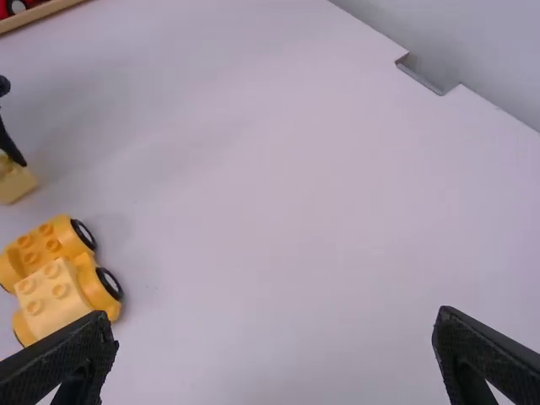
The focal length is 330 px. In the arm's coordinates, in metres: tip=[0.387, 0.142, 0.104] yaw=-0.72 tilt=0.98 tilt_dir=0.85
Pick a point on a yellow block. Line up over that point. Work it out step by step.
Yellow block: pixel (52, 297)
Where the gripper would land: (276, 367)
Error right in the image: about -0.137 m
Error up in the image: about 0.037 m
Image right, in the arm's axes = (cos(yaw), sin(yaw)) = (cos(-0.72), sin(-0.72)) = (0.752, -0.659)
Image up, in the arm's axes = (-sin(yaw), cos(yaw)) = (0.659, 0.752)
Move = error right * image right + error up * image up = -0.137 * (0.752, -0.659) + 0.037 * (0.659, 0.752) = (-0.079, 0.118) m
Goal = tip + move = (0.387, 0.142) + (-0.079, 0.118) = (0.308, 0.260) m
Length of the move = sqrt((-0.079)^2 + 0.118^2) = 0.142 m
Lined up to begin with (within 0.02 m)? 0.142 >= 0.02, so no
